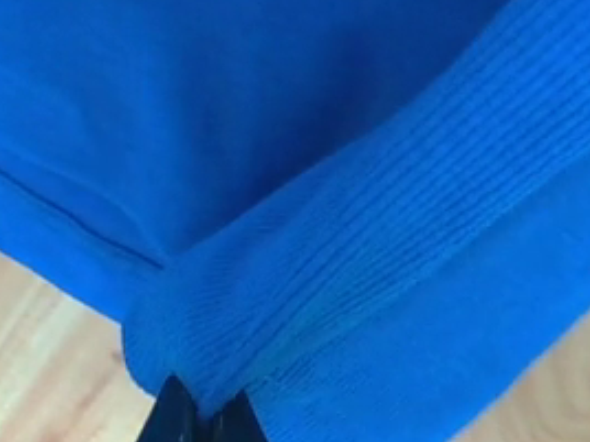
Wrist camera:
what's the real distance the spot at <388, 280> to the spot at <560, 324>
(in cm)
Approx. 4.3 cm
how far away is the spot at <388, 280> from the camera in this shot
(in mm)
Approx. 136 mm
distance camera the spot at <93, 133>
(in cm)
Approx. 17.2 cm
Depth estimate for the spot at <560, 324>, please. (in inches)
Approx. 6.3 in
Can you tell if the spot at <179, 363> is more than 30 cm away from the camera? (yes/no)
No
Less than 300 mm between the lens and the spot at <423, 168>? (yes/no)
Yes
